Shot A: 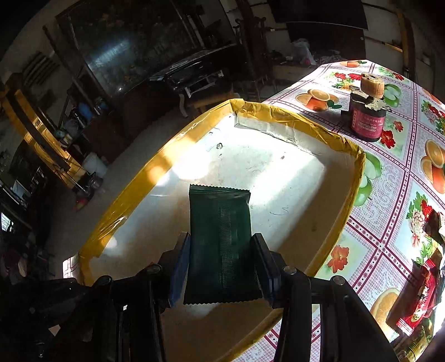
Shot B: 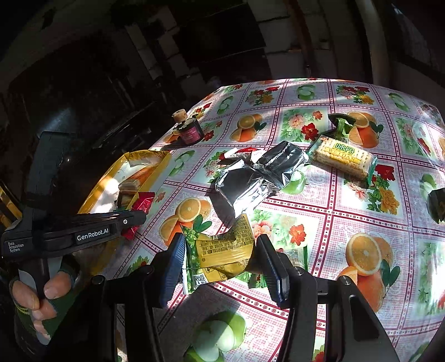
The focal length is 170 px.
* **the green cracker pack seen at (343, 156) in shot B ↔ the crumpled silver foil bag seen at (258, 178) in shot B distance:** 131 mm
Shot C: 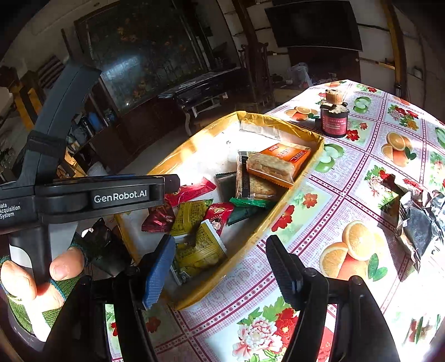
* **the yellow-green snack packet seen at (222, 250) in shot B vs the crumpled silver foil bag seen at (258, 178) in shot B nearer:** The yellow-green snack packet
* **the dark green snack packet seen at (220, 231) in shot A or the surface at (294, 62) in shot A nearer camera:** The dark green snack packet seen at (220, 231) in shot A
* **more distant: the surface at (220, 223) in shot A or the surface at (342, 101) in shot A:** The surface at (342, 101) in shot A
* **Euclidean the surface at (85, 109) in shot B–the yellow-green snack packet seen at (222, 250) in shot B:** 3477 mm
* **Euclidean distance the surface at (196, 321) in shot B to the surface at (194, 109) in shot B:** 654 mm
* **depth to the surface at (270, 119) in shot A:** 194 mm
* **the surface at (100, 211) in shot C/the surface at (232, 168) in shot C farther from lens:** The surface at (232, 168) in shot C
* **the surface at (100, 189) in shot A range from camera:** 1960 mm
